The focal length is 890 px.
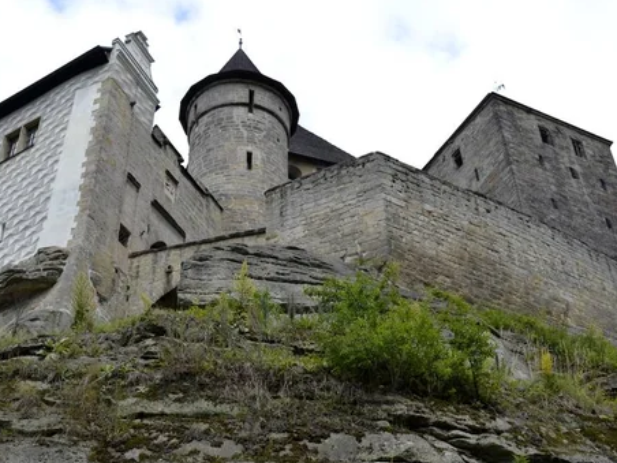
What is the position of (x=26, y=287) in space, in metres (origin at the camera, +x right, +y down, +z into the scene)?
(-4.34, 0.86, 13.54)

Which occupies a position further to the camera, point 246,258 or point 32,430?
point 246,258

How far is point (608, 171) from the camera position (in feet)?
83.5

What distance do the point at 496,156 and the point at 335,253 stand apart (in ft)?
37.7

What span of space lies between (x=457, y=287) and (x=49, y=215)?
677 centimetres

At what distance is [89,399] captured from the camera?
621 centimetres

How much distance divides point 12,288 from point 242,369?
26.5 ft

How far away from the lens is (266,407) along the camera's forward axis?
20.4ft

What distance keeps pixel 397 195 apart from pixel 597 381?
5.70 meters

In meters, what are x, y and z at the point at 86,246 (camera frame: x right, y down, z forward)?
(-3.53, 0.24, 14.03)

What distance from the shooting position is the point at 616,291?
53.7 feet

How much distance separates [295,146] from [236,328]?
20420mm

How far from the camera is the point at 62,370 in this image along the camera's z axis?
6.70m

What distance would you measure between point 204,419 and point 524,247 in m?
10.1

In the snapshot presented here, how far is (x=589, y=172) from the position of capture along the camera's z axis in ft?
82.3

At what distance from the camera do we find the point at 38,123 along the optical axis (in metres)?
17.0

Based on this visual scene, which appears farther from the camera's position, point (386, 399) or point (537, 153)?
point (537, 153)

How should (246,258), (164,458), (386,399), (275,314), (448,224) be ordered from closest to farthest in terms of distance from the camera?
1. (164,458)
2. (386,399)
3. (275,314)
4. (246,258)
5. (448,224)

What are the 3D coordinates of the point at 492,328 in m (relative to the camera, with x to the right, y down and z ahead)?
(2.15, 1.14, 10.48)

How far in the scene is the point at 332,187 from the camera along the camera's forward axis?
14.6 meters

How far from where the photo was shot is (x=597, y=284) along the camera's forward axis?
16.0 metres

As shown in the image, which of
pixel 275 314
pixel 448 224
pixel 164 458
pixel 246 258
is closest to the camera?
pixel 164 458

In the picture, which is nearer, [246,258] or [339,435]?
[339,435]
